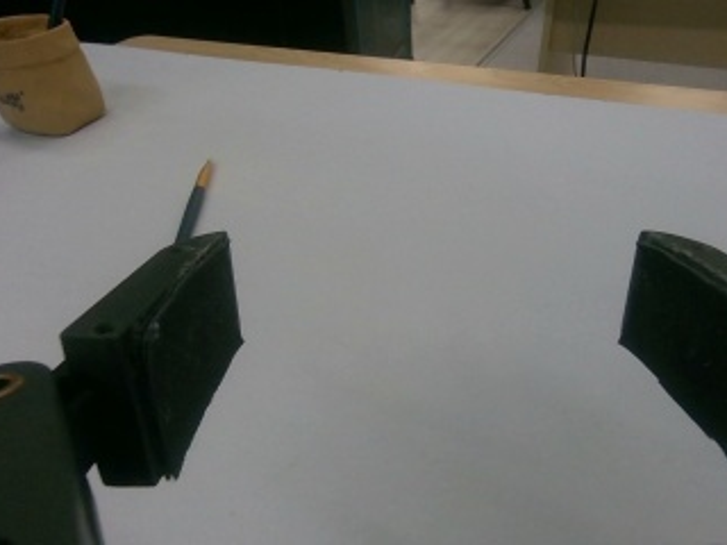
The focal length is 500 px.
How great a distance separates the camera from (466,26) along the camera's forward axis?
2829 mm

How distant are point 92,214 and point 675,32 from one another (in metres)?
1.528

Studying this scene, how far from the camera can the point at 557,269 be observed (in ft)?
0.815

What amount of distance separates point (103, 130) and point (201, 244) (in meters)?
0.400

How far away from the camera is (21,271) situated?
294mm

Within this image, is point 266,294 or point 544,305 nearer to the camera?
point 544,305

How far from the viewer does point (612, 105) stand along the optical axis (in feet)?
1.244

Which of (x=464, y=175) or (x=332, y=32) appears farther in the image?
(x=332, y=32)

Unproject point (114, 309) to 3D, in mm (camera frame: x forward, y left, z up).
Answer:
(75, 36, -6)

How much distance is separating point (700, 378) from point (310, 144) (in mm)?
335

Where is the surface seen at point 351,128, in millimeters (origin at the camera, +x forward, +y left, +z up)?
(393, 9, 114)

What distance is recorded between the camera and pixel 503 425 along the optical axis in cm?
18.8

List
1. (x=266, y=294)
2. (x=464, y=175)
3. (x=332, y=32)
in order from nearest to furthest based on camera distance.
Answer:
(x=266, y=294) → (x=464, y=175) → (x=332, y=32)

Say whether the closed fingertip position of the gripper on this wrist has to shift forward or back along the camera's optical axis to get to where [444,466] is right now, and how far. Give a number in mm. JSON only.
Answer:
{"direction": "forward", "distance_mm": 68}

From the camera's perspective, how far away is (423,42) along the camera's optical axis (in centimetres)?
268.7

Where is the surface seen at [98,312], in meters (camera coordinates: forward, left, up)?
(0.075, 0.039, -0.006)

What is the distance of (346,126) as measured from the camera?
39.6 centimetres

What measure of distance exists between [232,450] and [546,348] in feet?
0.449

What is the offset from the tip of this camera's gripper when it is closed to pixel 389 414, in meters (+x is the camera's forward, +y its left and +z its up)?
(0.087, 0.006, -0.051)

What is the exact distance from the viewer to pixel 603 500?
16.3 centimetres

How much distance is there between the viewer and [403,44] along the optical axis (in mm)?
2045

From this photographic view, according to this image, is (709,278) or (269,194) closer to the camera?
(709,278)

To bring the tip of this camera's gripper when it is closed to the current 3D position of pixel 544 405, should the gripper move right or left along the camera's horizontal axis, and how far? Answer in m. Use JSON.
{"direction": "right", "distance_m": 0.056}

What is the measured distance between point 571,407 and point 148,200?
0.944 feet

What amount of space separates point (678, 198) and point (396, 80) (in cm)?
27.4

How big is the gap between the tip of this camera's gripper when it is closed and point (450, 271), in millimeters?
148

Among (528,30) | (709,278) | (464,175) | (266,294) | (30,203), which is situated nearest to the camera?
(709,278)
